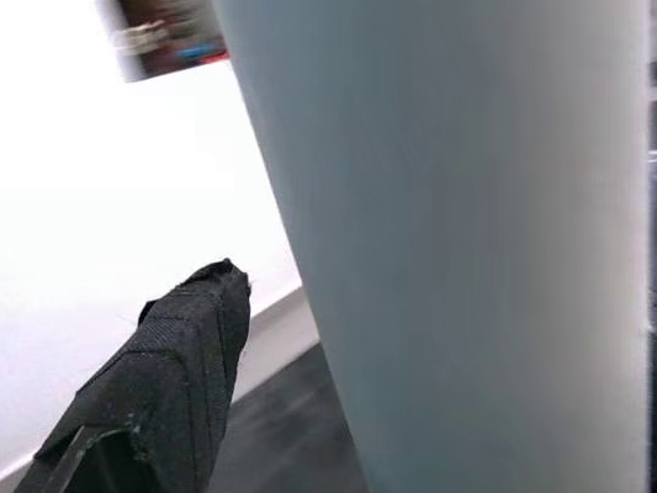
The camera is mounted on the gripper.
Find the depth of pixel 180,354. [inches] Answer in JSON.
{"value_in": 3}

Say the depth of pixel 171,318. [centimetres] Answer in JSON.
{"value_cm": 8}

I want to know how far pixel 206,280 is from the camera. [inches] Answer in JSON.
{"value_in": 4}

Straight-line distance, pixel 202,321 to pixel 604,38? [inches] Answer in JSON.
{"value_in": 3}

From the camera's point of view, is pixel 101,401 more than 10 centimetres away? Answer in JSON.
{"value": false}

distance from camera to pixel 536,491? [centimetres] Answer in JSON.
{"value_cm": 6}

